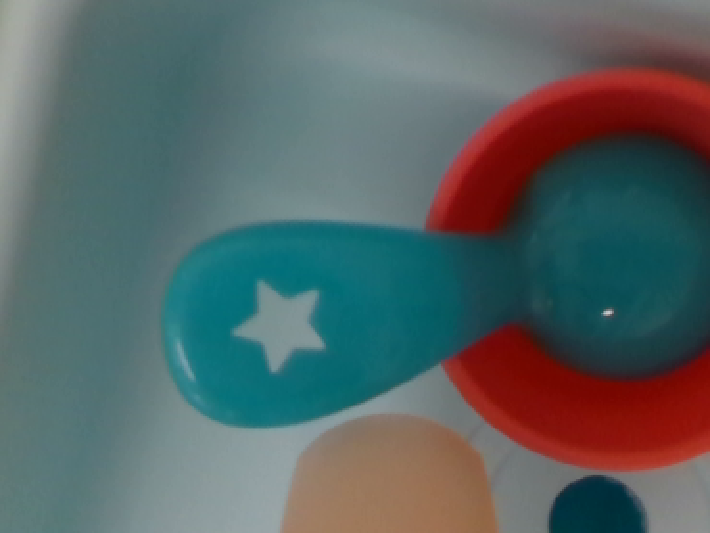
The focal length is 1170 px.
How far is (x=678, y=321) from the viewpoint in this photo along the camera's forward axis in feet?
0.614

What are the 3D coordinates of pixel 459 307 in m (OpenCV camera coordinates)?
(0.015, 0.006, 0.169)

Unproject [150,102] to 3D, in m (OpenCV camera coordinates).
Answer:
(-0.034, -0.027, 0.194)

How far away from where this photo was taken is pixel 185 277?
0.520 ft

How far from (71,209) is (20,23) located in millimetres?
32

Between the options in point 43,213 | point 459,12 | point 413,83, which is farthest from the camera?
point 413,83

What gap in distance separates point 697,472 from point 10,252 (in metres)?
0.127

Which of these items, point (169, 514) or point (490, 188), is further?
point (169, 514)

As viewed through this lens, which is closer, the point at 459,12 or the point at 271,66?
the point at 459,12

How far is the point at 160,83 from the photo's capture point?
194 mm

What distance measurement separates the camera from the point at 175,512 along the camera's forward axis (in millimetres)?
223

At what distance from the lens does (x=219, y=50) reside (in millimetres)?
206

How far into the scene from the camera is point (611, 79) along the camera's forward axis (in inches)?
6.71

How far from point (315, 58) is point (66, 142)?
5.9 cm

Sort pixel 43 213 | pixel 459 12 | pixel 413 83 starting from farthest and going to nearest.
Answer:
1. pixel 413 83
2. pixel 459 12
3. pixel 43 213

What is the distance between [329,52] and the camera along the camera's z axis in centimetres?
21.3

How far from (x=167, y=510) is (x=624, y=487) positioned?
85 millimetres

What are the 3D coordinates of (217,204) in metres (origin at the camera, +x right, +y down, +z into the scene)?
(-0.025, -0.012, 0.217)

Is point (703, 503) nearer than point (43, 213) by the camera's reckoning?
No

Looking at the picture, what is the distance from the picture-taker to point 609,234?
0.186 metres

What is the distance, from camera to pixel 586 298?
0.187 meters

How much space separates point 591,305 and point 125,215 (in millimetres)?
79

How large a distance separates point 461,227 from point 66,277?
0.201ft
